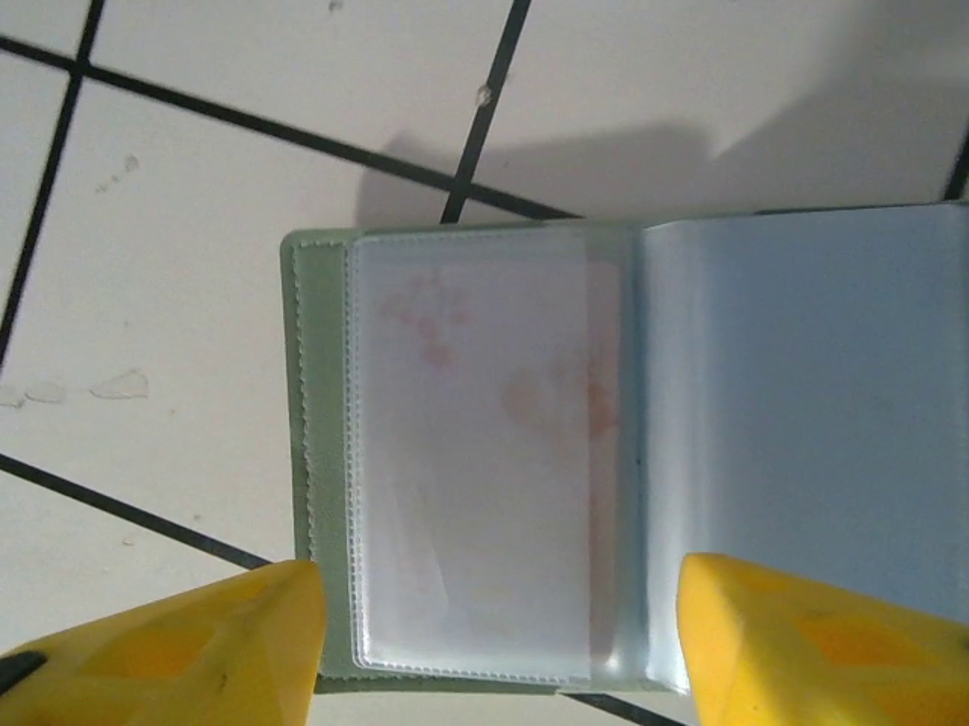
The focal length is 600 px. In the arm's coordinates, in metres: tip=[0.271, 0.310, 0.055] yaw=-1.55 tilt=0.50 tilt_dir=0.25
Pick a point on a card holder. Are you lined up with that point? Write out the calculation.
Card holder: at (318, 454)
Going straight down, the gripper lands at: (515, 534)
Offset right in the image ~ -0.044 m
Offset up in the image ~ 0.017 m
Image right, in the arm's axes = (cos(yaw), sin(yaw)) = (cos(-1.55), sin(-1.55)) = (0.021, -1.000)
Image up, in the arm's axes = (-sin(yaw), cos(yaw)) = (1.000, 0.021)
Move = offset right * image right + offset up * image up = -0.044 * (0.021, -1.000) + 0.017 * (1.000, 0.021) = (0.016, 0.044) m
Goal = tip + move = (0.271, 0.310) + (0.016, 0.044) = (0.287, 0.354) m
Length of the move = sqrt(0.016**2 + 0.044**2) = 0.047 m
Lined up (within 0.02 m)? 0.047 >= 0.02, so no
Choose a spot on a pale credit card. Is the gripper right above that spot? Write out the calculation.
Pale credit card: at (485, 454)
Going straight down, the gripper lands at: (515, 534)
Offset right in the image ~ -0.007 m
Offset up in the image ~ 0.017 m
Image right, in the arm's axes = (cos(yaw), sin(yaw)) = (cos(-1.55), sin(-1.55)) = (0.021, -1.000)
Image up, in the arm's axes = (-sin(yaw), cos(yaw)) = (1.000, 0.021)
Move = offset right * image right + offset up * image up = -0.007 * (0.021, -1.000) + 0.017 * (1.000, 0.021) = (0.017, 0.007) m
Goal = tip + move = (0.271, 0.310) + (0.017, 0.007) = (0.288, 0.317) m
Length of the move = sqrt(0.017**2 + 0.007**2) = 0.018 m
Lined up (within 0.02 m)? 0.018 < 0.02, so yes
